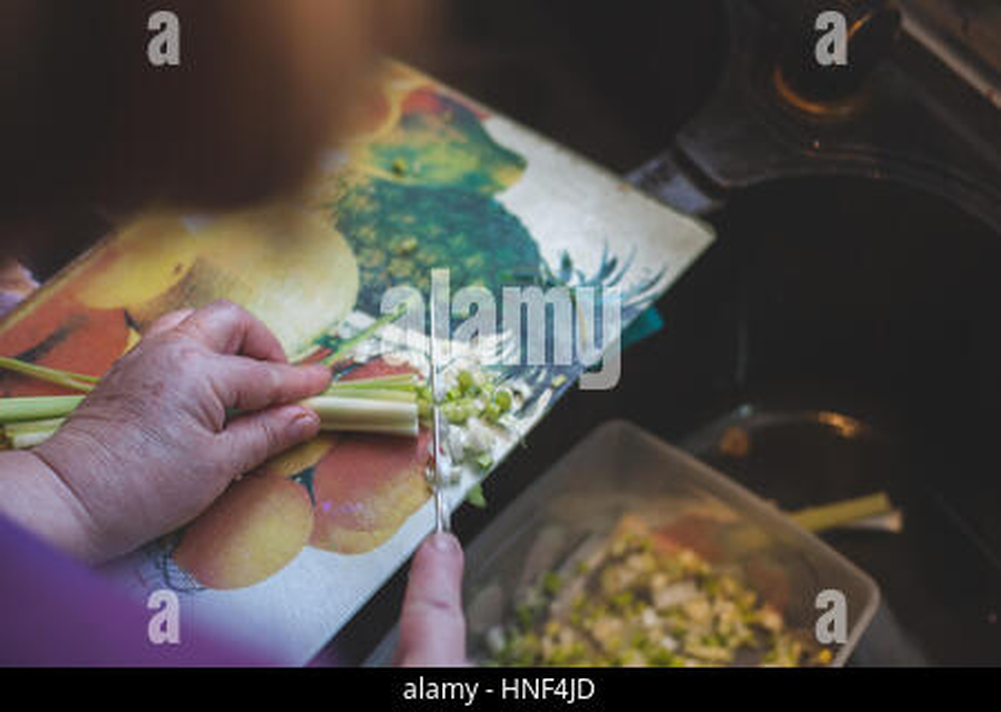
The spot at pixel 94,192 sits 0.66 m from the camera.
For the plastic container versus the knife, the deeper object is the plastic container.
From the lens, the spot at pixel 312,14 is about 0.73 m away.
Seen from the camera, the spot at pixel 423,163 lies at a depth of 0.68 m.
From where the picture was taken, the spot at pixel 986,183 is about 0.60 m away.
